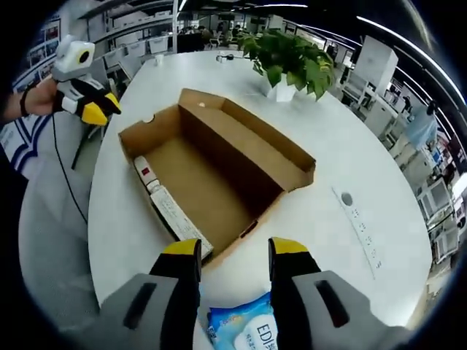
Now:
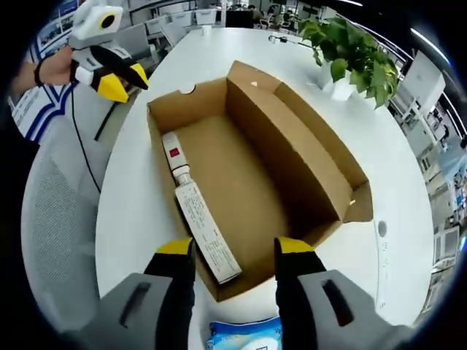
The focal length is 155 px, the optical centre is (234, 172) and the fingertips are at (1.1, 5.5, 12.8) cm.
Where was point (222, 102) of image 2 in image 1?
[178, 125]
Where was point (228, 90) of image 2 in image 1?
[180, 114]
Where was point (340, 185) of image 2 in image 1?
[287, 169]
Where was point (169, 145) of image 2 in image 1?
[141, 166]
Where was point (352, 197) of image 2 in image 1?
[302, 176]
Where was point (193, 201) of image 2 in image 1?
[165, 200]
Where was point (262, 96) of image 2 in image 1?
[210, 114]
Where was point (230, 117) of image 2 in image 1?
[186, 136]
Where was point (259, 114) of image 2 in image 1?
[209, 131]
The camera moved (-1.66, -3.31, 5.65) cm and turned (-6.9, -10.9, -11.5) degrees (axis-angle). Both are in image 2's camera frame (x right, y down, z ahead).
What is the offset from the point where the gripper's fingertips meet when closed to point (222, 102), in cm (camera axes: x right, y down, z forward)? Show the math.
Match in image 1: (178, 125)
Lens distortion: small
With the camera's turn undone = (178, 125) rotated by (6.9, 10.9, 11.5) degrees = (220, 99)
Parallax in y = 99 − 102 = -3 px, too small to triangulate
Depth ≈ 28.5 cm
Right of the camera ≈ -2.2 cm
Down from the camera ≈ -14.0 cm
Offset = (right, down, depth) − fingertips = (-2.2, -14.0, 28.5) − (1.1, 5.5, 12.8) = (-3.3, -19.5, 15.7) cm
Would the fingertips close on that exact spot? no
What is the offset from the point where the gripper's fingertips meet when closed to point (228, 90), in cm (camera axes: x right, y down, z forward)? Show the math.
Match in image 1: (180, 114)
Lens distortion: small
With the camera's turn undone = (180, 114) rotated by (6.9, 10.9, 11.5) degrees = (224, 88)
Parallax in x = 224 − 228 = -4 px, too small to triangulate
Depth ≈ 26.1 cm
Right of the camera ≈ -1.1 cm
Down from the camera ≈ -15.5 cm
Offset = (right, down, depth) − fingertips = (-1.1, -15.5, 26.1) − (1.1, 5.5, 12.8) = (-2.2, -21.0, 13.3) cm
Would the fingertips close on that exact spot? no
